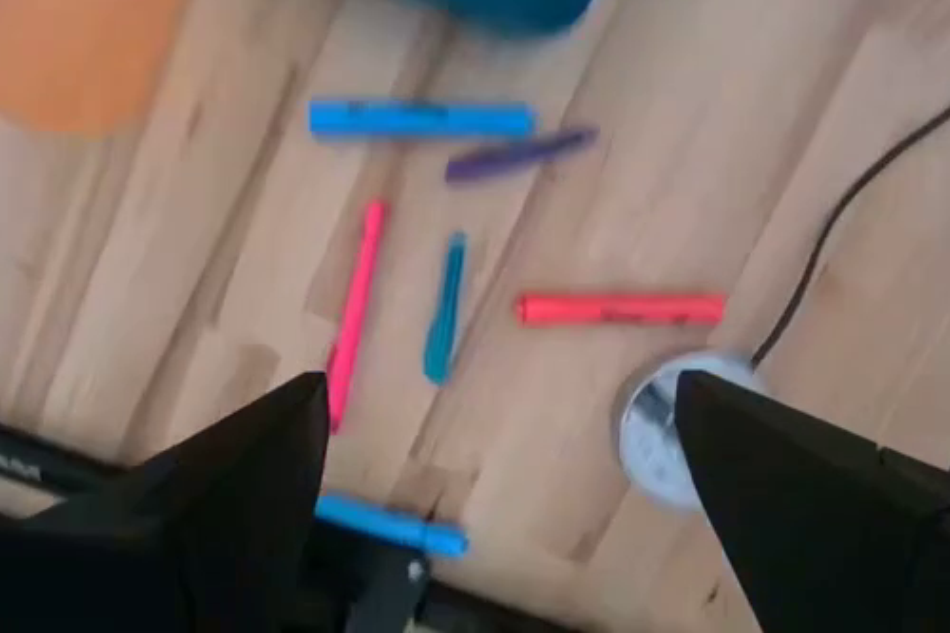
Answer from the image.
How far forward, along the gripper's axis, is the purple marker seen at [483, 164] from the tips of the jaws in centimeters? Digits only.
25.2
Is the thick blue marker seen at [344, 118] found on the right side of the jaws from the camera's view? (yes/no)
No.
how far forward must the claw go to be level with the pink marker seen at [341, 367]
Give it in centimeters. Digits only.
22.4
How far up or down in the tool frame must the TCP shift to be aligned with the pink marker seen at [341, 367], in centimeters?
down: 10.5
